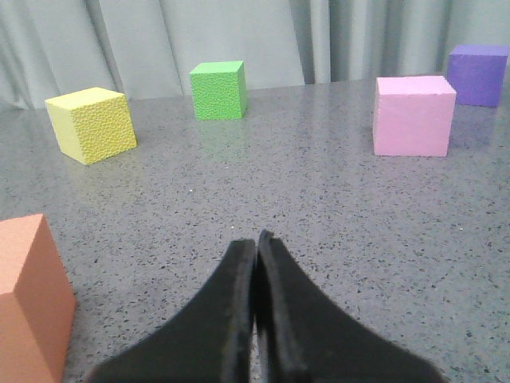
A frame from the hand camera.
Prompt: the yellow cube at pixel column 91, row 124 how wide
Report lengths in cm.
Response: 8.5cm

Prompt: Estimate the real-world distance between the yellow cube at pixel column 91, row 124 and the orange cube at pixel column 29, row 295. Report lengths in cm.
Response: 25.9cm

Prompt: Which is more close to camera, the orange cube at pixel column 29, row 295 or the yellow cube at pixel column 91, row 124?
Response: The orange cube

